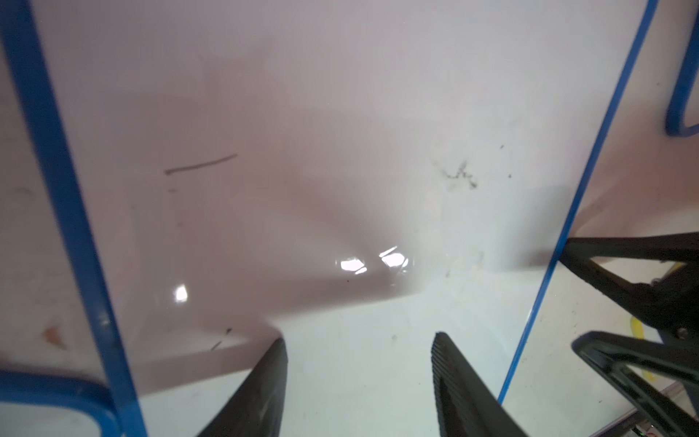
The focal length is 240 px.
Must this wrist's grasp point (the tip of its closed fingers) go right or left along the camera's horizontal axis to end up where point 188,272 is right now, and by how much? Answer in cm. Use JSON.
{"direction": "left", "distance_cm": 5.3}

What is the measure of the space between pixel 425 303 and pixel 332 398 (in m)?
0.065

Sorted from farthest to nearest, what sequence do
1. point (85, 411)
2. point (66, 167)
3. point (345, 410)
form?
point (345, 410), point (85, 411), point (66, 167)

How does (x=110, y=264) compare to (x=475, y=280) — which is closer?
(x=110, y=264)

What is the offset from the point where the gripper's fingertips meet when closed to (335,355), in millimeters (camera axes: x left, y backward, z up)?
(7, -19, -11)

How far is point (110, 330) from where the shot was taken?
77mm

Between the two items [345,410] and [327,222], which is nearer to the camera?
[327,222]

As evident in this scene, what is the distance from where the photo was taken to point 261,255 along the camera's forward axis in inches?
3.38

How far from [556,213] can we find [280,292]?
0.150 metres

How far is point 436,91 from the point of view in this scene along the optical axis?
0.280 ft

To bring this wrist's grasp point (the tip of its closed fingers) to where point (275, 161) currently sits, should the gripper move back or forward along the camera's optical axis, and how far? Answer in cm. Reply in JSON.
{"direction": "back", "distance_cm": 1.9}

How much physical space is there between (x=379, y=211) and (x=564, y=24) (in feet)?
0.326

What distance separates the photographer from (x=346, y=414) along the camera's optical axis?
13.1 cm

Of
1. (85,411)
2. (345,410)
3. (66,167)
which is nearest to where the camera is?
(66,167)

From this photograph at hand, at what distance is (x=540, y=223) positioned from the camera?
134 millimetres

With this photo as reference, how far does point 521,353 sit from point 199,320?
21.1cm

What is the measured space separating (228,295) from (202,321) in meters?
0.012

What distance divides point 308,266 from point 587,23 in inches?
5.71

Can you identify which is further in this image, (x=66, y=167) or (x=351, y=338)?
(x=351, y=338)

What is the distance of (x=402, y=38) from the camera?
0.076 m

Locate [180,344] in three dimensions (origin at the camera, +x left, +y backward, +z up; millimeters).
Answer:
(61, -86, -43)

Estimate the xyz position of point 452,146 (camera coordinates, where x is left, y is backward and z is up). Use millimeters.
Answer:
(-40, -96, 25)

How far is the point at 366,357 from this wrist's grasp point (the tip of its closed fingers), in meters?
0.032

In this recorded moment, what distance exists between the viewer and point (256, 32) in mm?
64

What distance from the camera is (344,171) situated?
0.085m

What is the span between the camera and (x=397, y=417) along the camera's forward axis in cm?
15.0

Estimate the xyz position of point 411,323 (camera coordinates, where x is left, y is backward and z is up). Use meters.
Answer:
(-0.031, -0.125, -0.052)
